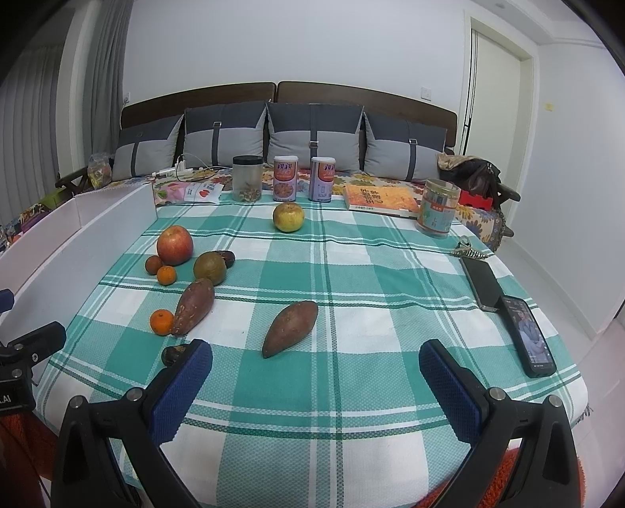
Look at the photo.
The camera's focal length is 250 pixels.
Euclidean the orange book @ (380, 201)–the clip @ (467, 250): 27.4 cm
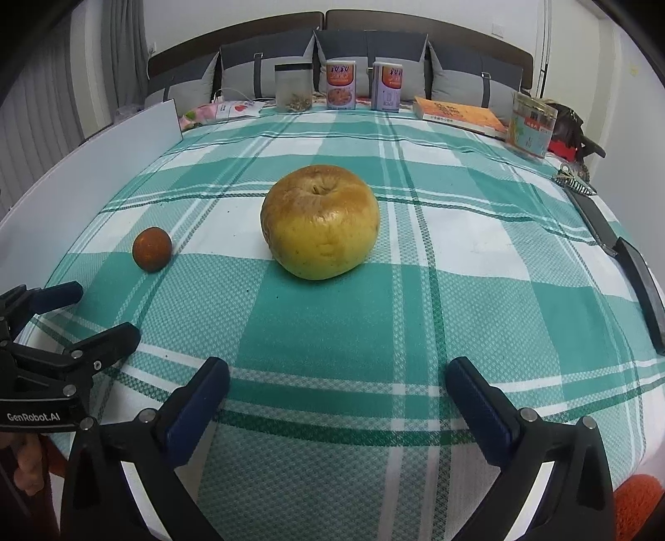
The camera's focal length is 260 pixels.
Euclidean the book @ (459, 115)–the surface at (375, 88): 18.9 cm
